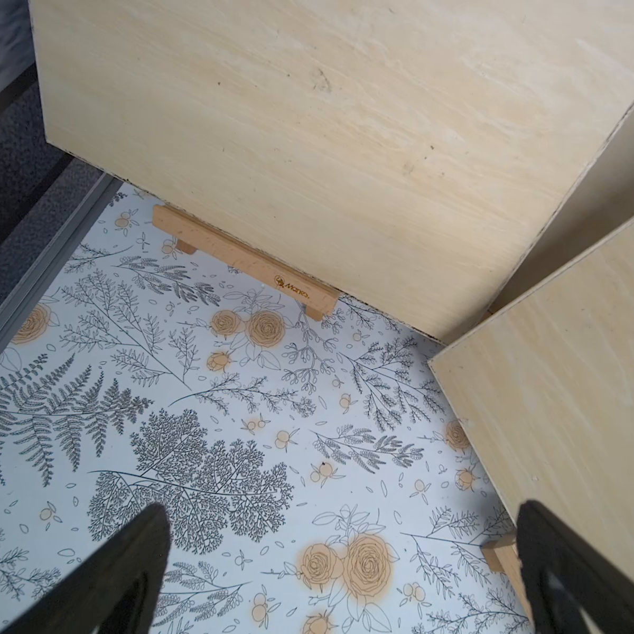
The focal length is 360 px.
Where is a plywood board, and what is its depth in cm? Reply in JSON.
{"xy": [384, 139], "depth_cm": 26.9}
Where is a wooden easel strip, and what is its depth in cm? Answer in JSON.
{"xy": [173, 221], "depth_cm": 33.7}
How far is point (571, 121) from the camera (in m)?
0.234
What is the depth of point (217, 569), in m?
0.276
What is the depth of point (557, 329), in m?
0.253
